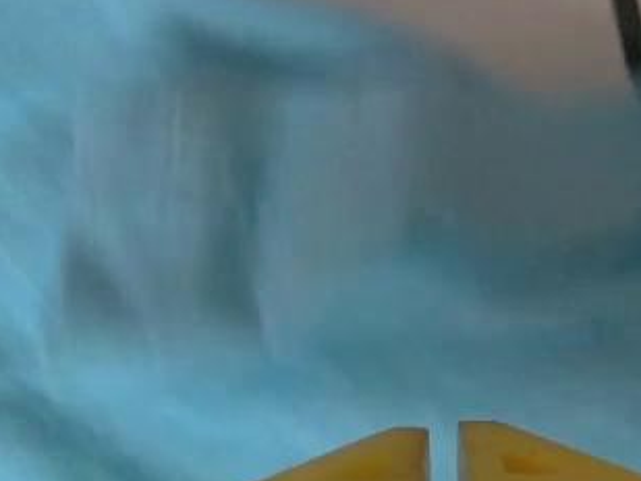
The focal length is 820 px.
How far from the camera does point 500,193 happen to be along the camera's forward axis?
0.408ft

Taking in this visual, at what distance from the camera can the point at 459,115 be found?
0.126 metres

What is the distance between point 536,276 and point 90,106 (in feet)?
0.270

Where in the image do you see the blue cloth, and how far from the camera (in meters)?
[177,283], 0.145 meters

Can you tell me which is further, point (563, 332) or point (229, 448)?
point (229, 448)

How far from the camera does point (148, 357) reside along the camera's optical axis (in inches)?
5.80

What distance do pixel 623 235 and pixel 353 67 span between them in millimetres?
50

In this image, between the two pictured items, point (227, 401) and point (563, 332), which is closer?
point (563, 332)

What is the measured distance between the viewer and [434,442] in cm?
13.0

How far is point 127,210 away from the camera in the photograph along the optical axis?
14.7 centimetres

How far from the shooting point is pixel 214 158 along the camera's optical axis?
0.140 m

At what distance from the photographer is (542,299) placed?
12.3 centimetres

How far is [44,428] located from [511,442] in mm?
98

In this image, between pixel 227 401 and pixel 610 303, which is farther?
pixel 227 401

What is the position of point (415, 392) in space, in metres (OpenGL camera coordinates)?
(0.015, -0.024, -0.131)

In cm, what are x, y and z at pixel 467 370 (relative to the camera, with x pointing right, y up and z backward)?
(2.3, -2.0, -12.8)

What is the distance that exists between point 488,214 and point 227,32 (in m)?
0.053

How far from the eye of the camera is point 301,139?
0.442 feet
